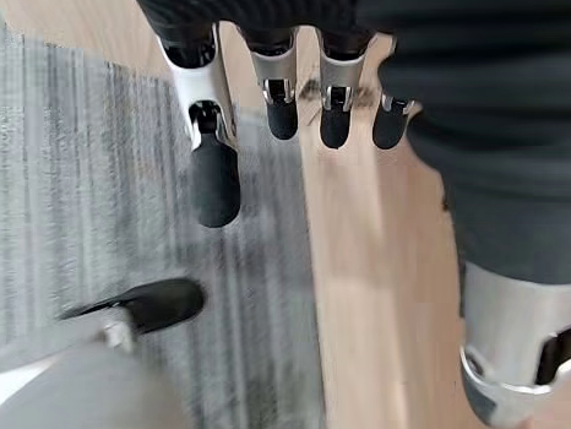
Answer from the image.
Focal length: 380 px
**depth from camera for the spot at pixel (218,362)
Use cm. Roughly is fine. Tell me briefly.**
The distance between the lens and the spot at pixel (218,362) is 57 cm.

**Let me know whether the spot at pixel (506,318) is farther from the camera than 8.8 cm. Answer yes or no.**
No

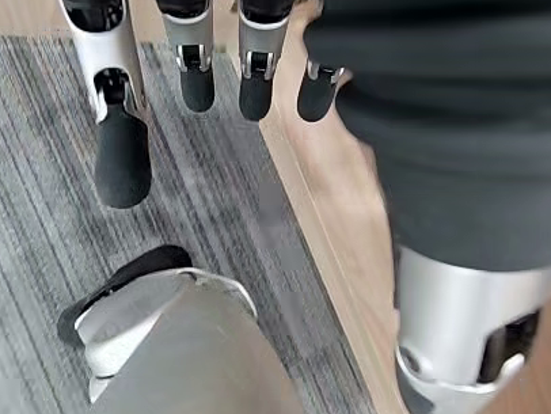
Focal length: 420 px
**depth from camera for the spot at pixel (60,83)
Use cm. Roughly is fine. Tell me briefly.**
The distance between the lens and the spot at pixel (60,83) is 53 cm.

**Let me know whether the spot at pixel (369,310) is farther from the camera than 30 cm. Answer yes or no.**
Yes

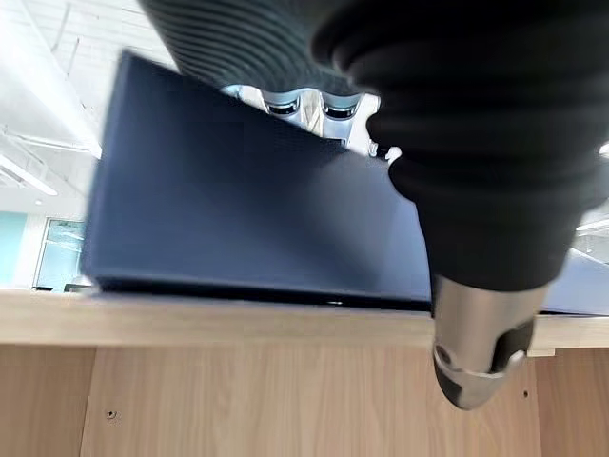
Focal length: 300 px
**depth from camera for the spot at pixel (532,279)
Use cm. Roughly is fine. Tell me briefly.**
The distance between the lens and the spot at pixel (532,279) is 7 cm.

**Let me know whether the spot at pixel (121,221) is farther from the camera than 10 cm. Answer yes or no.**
No

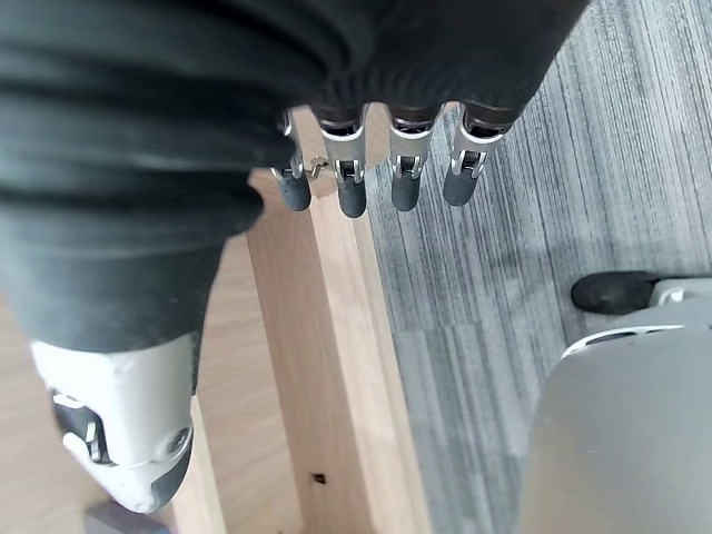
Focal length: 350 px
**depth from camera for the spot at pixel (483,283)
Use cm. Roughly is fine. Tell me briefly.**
The distance between the lens and the spot at pixel (483,283) is 64 cm.

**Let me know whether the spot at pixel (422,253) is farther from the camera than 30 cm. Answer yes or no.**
Yes

